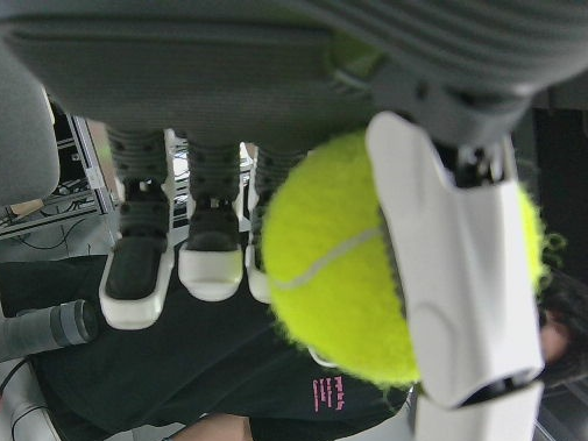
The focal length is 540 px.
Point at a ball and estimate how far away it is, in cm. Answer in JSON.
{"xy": [335, 291], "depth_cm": 10.8}
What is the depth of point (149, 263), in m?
0.171
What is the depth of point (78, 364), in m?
1.060
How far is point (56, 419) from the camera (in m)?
1.152
